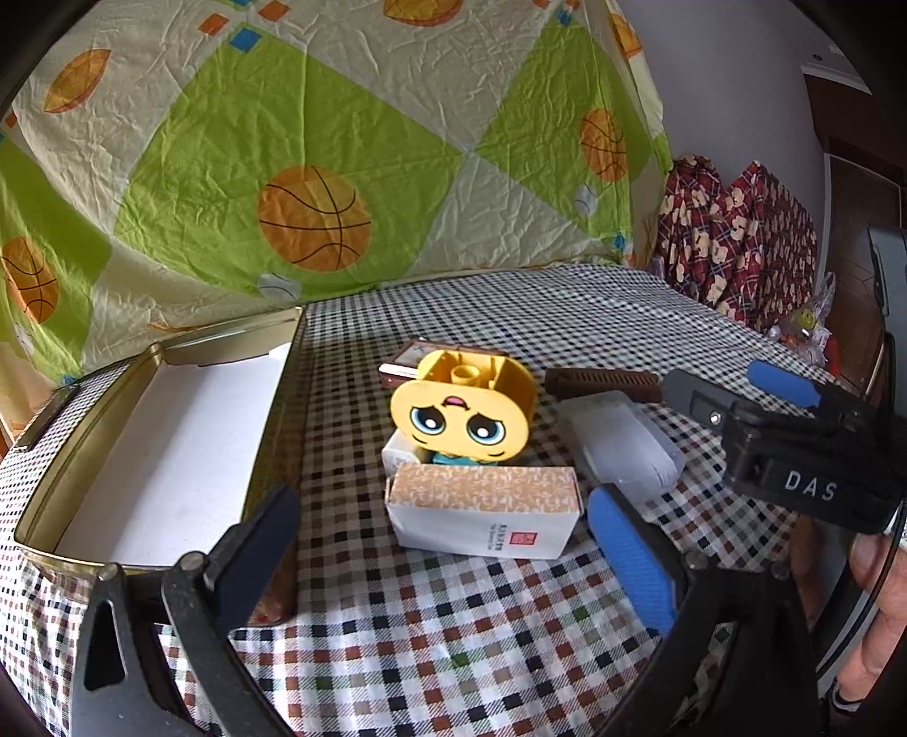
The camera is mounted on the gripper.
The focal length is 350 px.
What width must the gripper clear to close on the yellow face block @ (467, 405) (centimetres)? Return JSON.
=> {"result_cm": 6.0}
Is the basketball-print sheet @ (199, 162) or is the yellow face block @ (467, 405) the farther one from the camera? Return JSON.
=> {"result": "basketball-print sheet"}
